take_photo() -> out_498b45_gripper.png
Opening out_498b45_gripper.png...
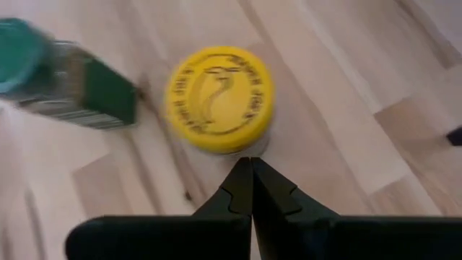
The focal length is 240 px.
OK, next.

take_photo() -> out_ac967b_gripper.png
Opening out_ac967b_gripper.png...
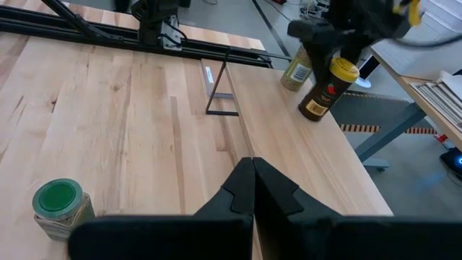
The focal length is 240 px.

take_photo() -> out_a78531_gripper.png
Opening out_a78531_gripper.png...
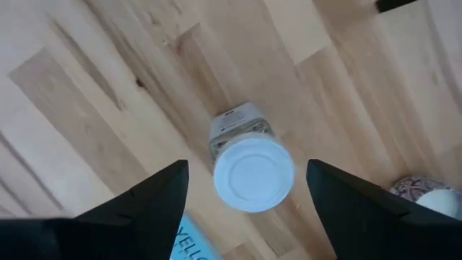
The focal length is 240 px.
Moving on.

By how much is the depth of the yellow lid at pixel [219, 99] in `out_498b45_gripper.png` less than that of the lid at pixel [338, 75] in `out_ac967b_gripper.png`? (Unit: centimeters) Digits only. 25.8
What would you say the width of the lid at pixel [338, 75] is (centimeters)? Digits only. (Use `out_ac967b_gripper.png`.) 4.7
